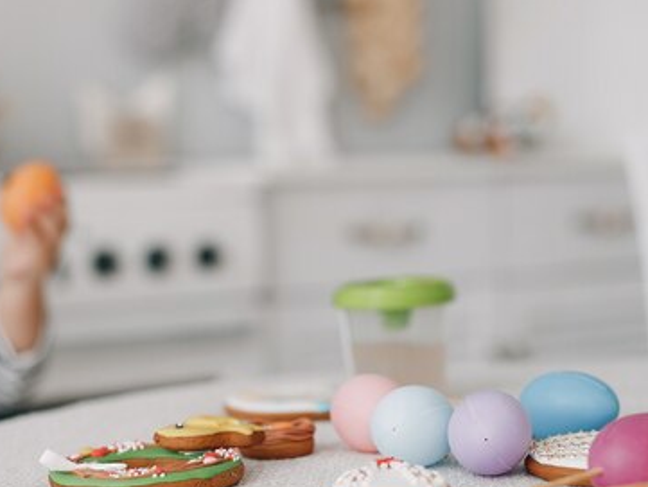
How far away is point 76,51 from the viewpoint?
2485 millimetres

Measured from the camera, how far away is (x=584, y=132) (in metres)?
2.81

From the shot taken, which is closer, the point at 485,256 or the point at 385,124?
the point at 485,256

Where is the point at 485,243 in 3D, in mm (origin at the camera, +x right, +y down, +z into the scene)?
(279, 0, 2374)

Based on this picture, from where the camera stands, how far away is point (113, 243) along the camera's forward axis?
77.9 inches

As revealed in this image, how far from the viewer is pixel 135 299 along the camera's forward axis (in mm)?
1997

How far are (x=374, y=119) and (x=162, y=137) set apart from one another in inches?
22.2

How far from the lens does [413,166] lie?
2.40m

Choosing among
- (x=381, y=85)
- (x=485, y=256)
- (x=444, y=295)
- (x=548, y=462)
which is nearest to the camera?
(x=548, y=462)

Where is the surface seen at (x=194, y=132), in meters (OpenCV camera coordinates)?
(-0.25, -0.22, 2.63)

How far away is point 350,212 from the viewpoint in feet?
7.33

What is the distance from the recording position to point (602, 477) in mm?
633

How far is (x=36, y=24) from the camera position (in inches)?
95.9

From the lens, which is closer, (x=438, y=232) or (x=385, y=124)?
(x=438, y=232)

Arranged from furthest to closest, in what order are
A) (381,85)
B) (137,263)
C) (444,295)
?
1. (381,85)
2. (137,263)
3. (444,295)

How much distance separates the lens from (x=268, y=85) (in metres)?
2.54

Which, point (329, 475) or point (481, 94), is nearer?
point (329, 475)

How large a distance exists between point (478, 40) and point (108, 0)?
90 centimetres

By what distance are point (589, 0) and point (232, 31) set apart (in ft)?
2.45

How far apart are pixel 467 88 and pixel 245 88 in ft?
2.09

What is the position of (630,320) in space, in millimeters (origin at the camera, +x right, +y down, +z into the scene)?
(563, 142, 2532)

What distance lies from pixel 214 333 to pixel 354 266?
280mm

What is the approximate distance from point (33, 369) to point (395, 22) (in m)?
1.66
